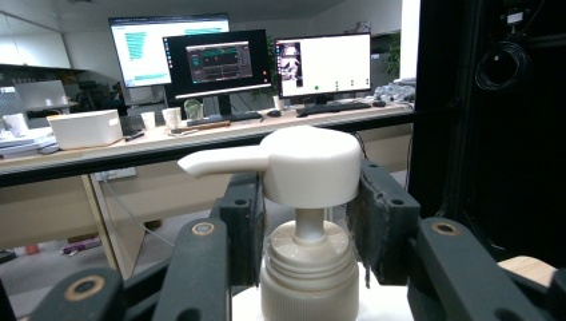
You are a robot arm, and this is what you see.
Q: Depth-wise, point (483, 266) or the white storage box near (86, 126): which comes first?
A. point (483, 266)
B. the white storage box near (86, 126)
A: A
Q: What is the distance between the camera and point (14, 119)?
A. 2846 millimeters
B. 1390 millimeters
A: B
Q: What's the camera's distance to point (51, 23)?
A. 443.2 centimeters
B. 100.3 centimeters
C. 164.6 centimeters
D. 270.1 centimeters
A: A
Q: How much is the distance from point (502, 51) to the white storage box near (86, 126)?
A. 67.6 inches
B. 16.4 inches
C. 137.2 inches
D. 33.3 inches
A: A
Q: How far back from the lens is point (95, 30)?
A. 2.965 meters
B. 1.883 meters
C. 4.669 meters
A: C
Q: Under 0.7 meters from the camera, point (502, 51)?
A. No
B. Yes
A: A
